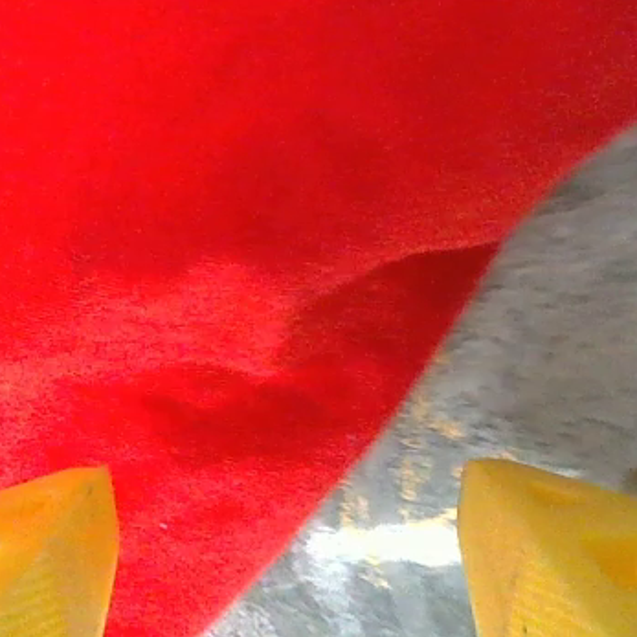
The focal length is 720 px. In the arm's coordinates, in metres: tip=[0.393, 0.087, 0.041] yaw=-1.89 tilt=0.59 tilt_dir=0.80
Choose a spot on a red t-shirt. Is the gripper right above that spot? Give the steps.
Red t-shirt: pixel (57, 116)
Spot straight below the gripper: (360, 427)
Offset right in the image ≈ -0.046 m
Offset up in the image ≈ 0.049 m
Image right, in the arm's axes = (cos(yaw), sin(yaw)) = (cos(-1.89), sin(-1.89)) = (-0.314, -0.949)
Image up, in the arm's axes = (-sin(yaw), cos(yaw)) = (0.949, -0.314)
Move = offset right × image right + offset up × image up = -0.046 × (-0.314, -0.949) + 0.049 × (0.949, -0.314) = (0.061, 0.028) m
Target = tip + move = (0.393, 0.087) + (0.061, 0.028) = (0.454, 0.115) m
Distance to move = √(0.061² + 0.028²) = 0.067 m
Lined up (within 0.02 m)? 0.067 ≥ 0.02, so no
